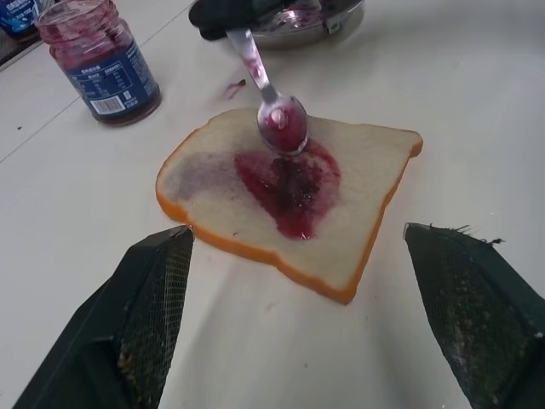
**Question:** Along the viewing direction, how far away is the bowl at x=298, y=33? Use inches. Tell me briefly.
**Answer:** In this image, the depth of the bowl at x=298, y=33 is roughly 10.7 inches.

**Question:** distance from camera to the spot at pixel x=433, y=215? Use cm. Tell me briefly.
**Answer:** Relative to the camera, the spot at pixel x=433, y=215 sits at a depth of 16.5 centimeters.

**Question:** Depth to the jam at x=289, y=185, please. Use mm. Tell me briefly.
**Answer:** In this image, the depth of the jam at x=289, y=185 is roughly 178 millimeters.

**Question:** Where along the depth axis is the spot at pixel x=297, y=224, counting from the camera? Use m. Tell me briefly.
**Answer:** The range from the camera to the spot at pixel x=297, y=224 is 0.163 meters.

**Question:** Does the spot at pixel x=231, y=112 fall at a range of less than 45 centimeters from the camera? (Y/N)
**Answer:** Y.

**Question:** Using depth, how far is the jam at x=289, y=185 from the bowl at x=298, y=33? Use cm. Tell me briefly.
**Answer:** The Euclidean distance from the jam at x=289, y=185 to the bowl at x=298, y=33 measures 15.9 centimeters.

